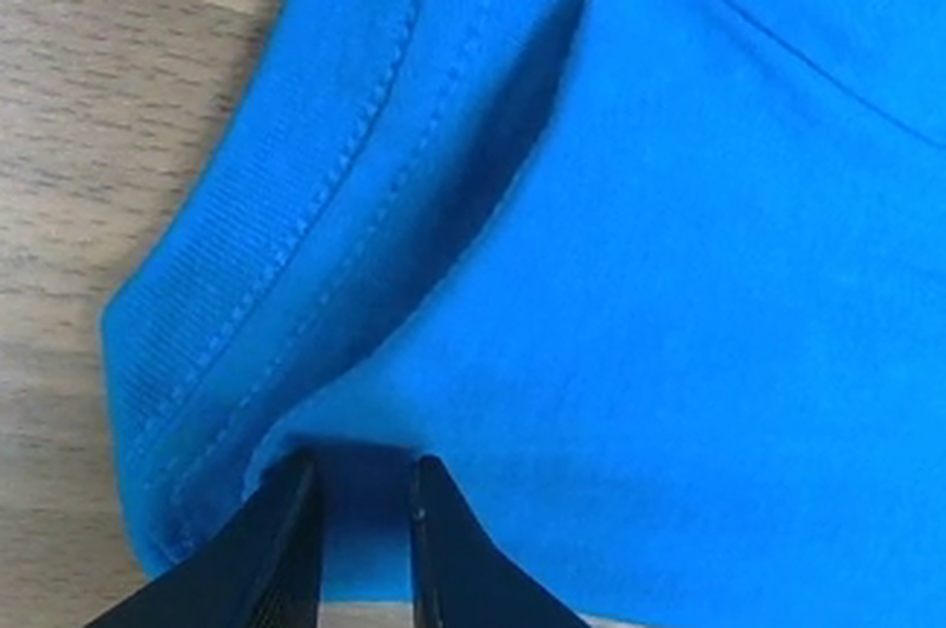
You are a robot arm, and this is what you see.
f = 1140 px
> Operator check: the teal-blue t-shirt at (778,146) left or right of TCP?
right
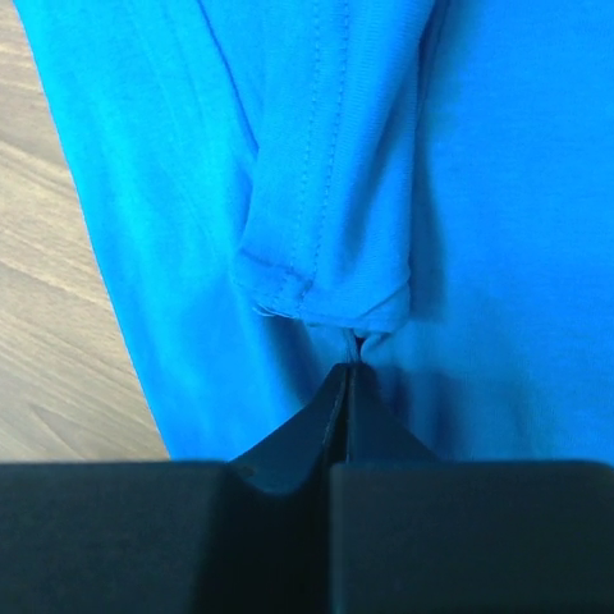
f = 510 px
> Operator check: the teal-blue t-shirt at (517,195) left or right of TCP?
right
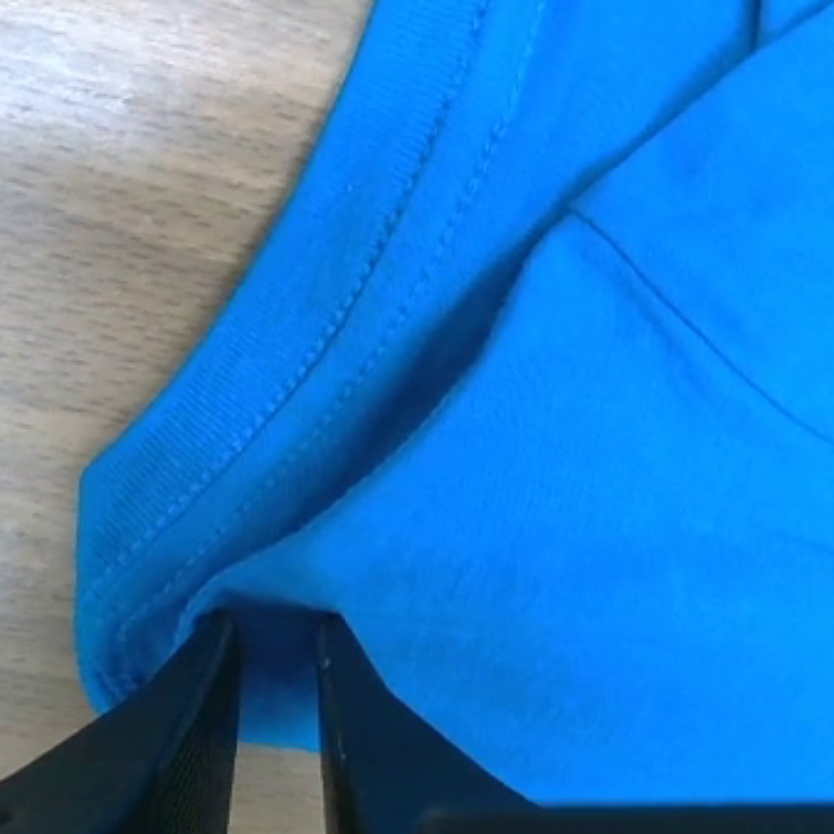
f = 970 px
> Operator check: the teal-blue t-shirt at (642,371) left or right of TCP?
right
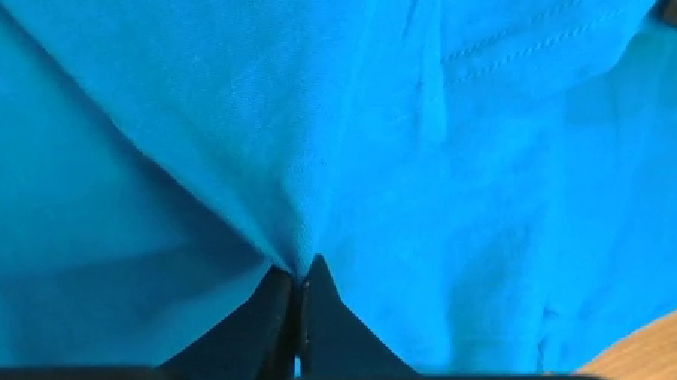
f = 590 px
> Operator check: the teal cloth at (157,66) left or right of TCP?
left
